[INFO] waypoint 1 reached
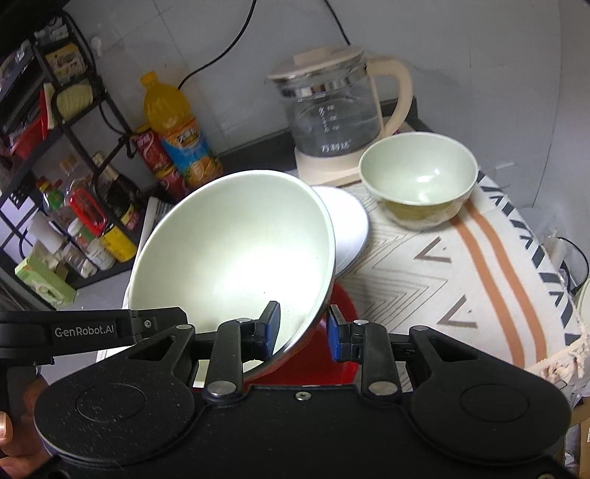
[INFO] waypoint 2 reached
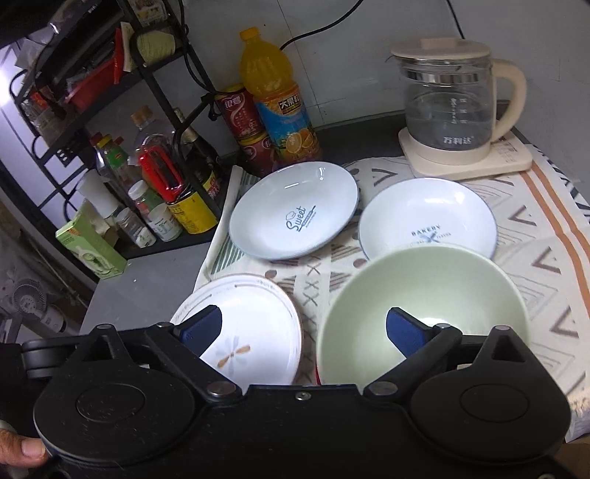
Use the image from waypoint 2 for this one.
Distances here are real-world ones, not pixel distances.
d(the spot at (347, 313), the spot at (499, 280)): 11.9 cm.
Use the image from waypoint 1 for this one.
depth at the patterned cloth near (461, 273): 26.9 cm.
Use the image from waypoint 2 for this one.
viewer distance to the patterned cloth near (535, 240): 25.6 cm.
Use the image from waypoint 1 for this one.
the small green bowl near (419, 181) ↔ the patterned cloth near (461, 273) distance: 15.2 cm.
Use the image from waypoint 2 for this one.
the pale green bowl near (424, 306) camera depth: 21.9 cm.
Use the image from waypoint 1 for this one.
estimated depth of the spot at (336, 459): 3.7 cm.
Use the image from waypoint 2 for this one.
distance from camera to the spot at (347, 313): 20.4 cm.
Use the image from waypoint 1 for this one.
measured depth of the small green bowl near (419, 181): 35.9 cm.
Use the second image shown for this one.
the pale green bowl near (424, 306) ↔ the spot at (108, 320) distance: 55.0 cm.
